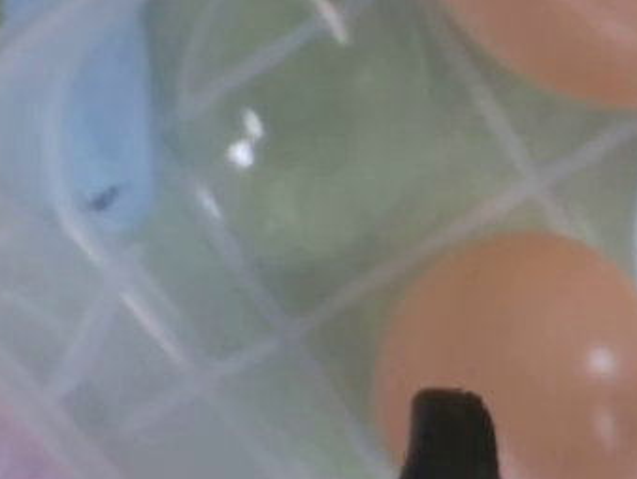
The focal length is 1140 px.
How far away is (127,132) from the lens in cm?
17.7

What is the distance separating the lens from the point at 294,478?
206 mm

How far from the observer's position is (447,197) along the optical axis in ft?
0.60

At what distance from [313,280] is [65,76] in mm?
51

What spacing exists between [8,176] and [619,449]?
10.6 centimetres

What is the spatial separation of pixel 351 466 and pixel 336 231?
4.6 centimetres

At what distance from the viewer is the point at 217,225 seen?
18.9cm

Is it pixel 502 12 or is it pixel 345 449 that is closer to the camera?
pixel 502 12

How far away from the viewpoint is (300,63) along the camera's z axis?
17.9 centimetres

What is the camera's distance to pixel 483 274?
0.507 ft

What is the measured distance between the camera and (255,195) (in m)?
0.19

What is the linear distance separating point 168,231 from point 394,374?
0.05 m

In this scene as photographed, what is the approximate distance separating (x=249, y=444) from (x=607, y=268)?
78mm

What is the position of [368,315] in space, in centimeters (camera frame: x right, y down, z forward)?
(0.8, 1.3, 19.2)

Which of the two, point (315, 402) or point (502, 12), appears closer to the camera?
point (502, 12)

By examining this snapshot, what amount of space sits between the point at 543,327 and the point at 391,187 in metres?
0.05

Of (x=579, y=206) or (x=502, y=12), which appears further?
(x=579, y=206)

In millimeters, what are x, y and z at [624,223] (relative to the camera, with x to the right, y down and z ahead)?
(50, -3, 186)

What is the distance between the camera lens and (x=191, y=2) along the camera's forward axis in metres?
0.18

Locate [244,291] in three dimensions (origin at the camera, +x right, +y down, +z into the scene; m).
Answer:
(-0.013, 0.009, 0.194)

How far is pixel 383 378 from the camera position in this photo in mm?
166
